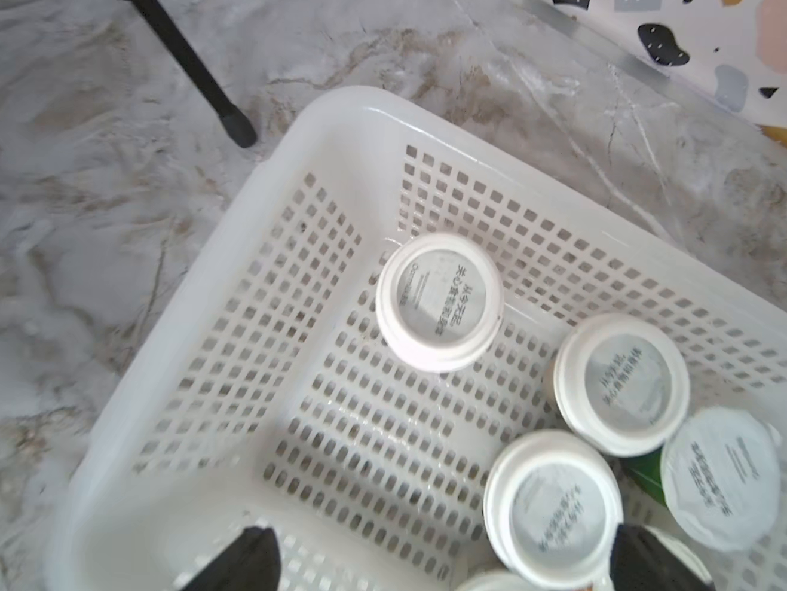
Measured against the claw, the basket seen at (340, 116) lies left.
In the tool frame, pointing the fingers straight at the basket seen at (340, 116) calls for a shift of 0.056 meters left and 0.082 meters up.
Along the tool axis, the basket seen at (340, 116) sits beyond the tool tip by 0.162 meters.
